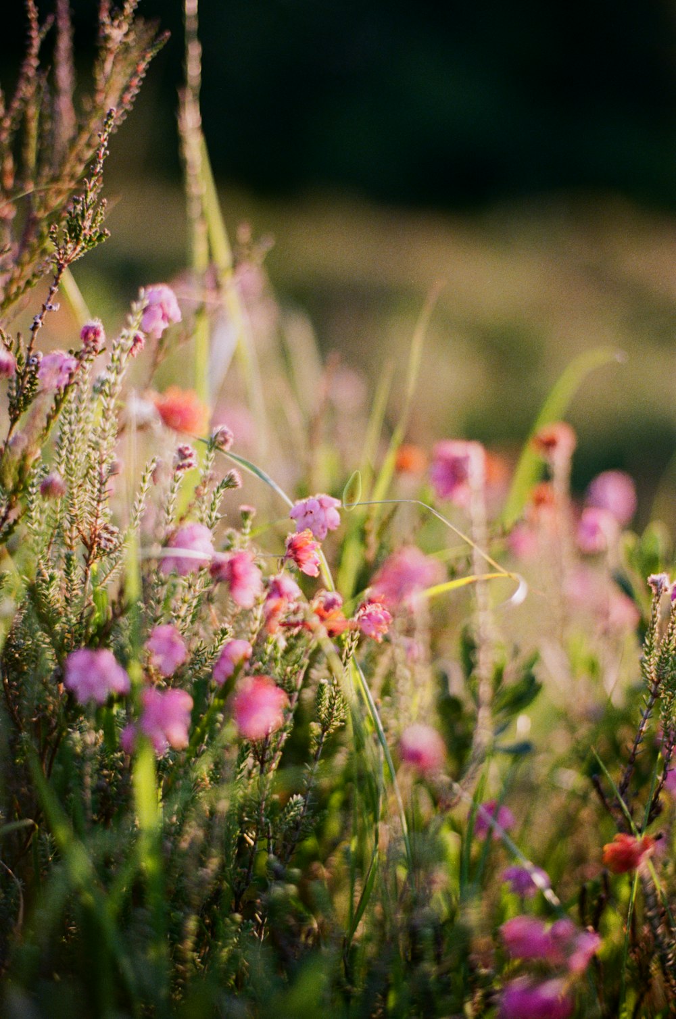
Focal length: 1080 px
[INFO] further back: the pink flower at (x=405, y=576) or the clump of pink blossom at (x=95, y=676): the pink flower
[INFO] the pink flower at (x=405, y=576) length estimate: 1 in
